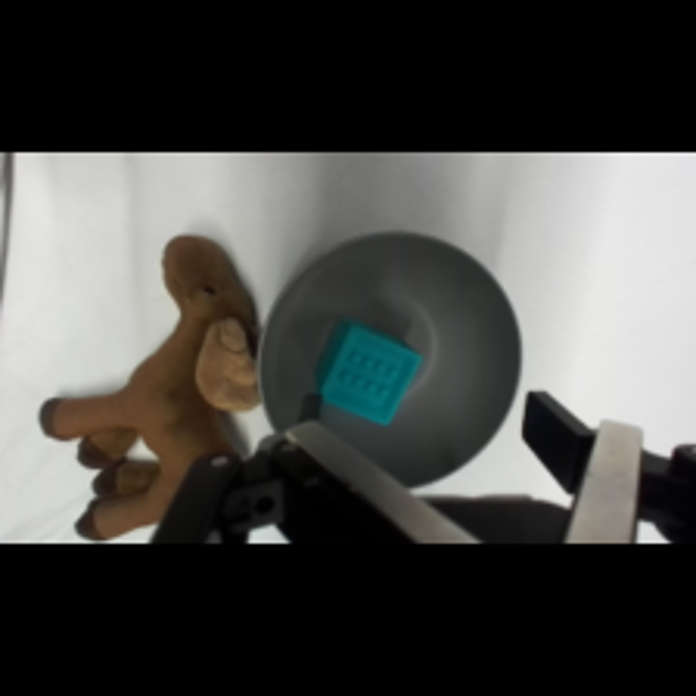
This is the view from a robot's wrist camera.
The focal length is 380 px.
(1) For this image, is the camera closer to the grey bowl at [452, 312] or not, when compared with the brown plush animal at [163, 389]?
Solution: nope
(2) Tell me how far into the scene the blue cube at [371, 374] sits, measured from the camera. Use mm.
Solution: approximately 250 mm
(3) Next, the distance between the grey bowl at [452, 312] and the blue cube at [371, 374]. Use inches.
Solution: approximately 3.2 in
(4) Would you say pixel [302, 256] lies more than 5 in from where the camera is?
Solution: yep
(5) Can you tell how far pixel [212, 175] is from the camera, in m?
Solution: approximately 0.264 m
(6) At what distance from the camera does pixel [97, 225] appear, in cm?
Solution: approximately 26.6 cm
